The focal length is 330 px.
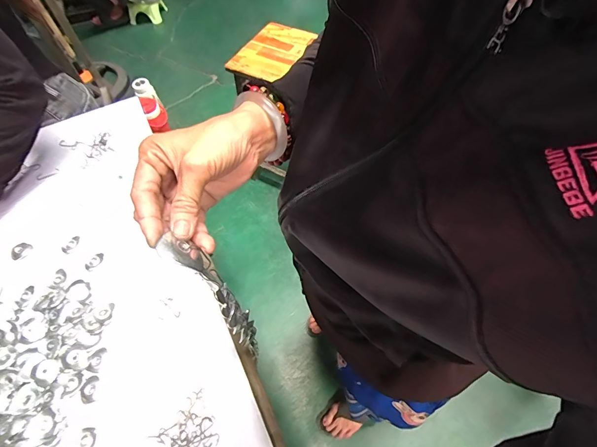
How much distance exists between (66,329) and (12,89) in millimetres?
389

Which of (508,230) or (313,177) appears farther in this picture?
(313,177)

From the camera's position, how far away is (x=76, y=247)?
1.908 feet

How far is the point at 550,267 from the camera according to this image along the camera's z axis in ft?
0.441

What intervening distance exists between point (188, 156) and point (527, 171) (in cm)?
20.1

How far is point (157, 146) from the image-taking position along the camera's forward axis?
0.246 metres

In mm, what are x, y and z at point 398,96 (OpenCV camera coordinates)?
(65, -82, 216)

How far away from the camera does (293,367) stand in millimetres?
1182

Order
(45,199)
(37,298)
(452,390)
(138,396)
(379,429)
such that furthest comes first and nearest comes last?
(379,429) → (45,199) → (37,298) → (138,396) → (452,390)

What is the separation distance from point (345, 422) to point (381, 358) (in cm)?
86.8

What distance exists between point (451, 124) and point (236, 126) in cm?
15.5

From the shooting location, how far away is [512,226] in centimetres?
14.6

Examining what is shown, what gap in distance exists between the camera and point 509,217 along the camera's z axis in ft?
0.480

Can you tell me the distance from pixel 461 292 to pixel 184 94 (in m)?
2.095

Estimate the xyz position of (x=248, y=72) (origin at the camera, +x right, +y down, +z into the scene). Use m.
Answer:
(-0.168, -0.506, 1.118)

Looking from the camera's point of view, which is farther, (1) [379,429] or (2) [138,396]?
(1) [379,429]

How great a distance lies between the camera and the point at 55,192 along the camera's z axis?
0.644m

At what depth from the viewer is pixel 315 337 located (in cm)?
122.9

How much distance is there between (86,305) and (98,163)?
0.302 metres

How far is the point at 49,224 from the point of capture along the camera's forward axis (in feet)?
1.959

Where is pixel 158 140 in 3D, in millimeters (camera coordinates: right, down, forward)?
(-104, -62, 249)

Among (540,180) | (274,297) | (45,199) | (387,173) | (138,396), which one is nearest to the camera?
(540,180)

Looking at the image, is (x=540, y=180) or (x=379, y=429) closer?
(x=540, y=180)
